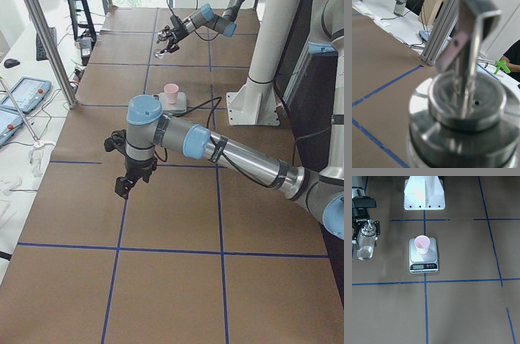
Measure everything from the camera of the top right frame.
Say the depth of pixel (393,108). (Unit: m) roughly 0.440 meters
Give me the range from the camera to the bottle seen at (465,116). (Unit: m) roughly 0.101 meters
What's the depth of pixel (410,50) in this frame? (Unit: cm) roughly 69.9 centimeters
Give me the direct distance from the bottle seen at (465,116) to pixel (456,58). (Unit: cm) roughly 3.6 centimeters
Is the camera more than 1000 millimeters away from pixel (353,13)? no
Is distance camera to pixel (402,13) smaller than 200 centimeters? yes
